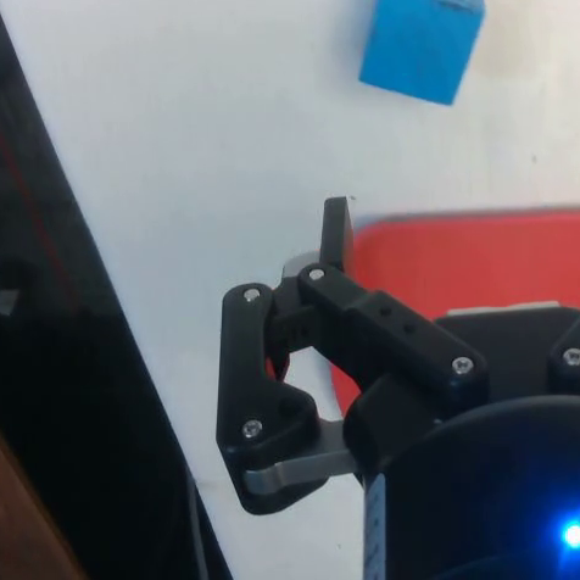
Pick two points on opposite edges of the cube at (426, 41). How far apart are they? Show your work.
Physical span ≈ 5.0 cm
Edge pixels: (370, 28), (472, 52)
Span in pixels = √((472 − 370)² + (52 − 28)²) = 105 px
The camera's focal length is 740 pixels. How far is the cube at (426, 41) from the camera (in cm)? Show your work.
Depth = focal length × physical span / span in pixels = 740 × 5.0 / 105 = 35.2 cm
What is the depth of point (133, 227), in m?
0.49
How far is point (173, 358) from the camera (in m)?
0.57
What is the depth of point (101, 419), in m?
2.08
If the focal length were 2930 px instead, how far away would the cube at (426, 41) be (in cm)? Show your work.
Depth = focal length × physical span / span in pixels = 2930 × 5.0 / 105 = 139.5 cm
